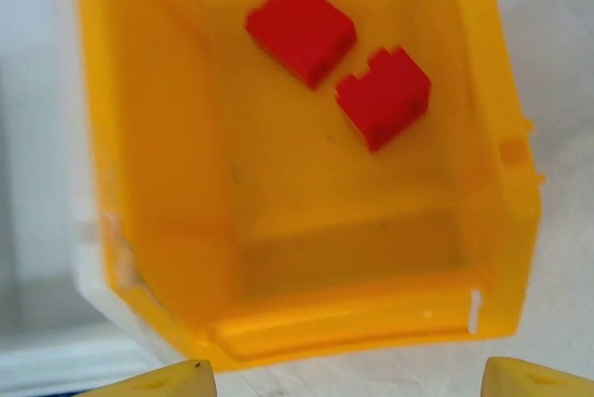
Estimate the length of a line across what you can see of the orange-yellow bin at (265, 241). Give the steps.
Real size ~ 12.2 cm
Opposite edges: (97, 170), (529, 126)
Size in the image = sqrt((529 - 97)**2 + (170 - 126)**2) = 434 px
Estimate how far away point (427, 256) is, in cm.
18.4
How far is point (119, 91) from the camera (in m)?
0.13
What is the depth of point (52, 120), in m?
0.22
